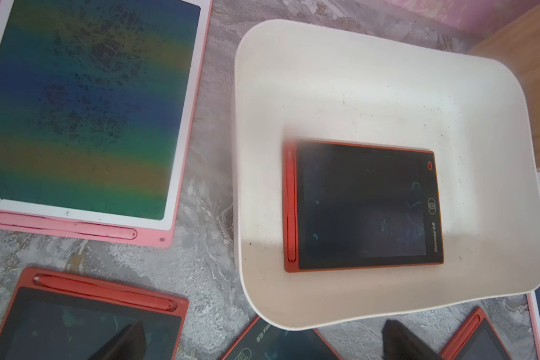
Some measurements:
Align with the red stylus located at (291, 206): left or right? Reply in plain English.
Relative to the end effector, the red stylus located at (291, 206) falls on the right.
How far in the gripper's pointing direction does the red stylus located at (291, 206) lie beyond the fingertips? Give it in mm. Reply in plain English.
The forward offset of the red stylus located at (291, 206) from the gripper's fingertips along the approach axis is 183 mm.
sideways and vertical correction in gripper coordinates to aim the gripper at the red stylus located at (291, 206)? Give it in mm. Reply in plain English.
The sideways and vertical offset from the gripper's axis to the red stylus located at (291, 206) is 32 mm to the right and 51 mm down.
